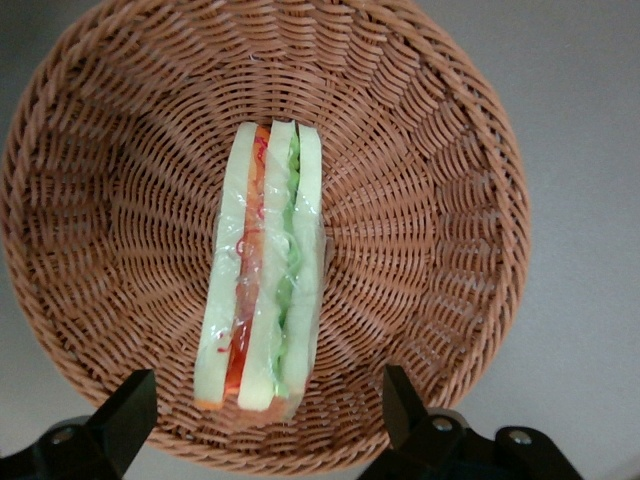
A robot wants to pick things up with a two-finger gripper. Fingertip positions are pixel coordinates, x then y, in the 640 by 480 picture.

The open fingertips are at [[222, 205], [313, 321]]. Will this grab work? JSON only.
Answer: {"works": false, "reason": "too_narrow"}

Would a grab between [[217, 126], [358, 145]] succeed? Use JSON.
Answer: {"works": false, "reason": "off_balance"}

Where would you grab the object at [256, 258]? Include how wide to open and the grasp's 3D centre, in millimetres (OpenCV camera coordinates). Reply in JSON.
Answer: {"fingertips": [[195, 260], [342, 270]], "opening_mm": 79, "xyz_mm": [-29, 11, 208]}

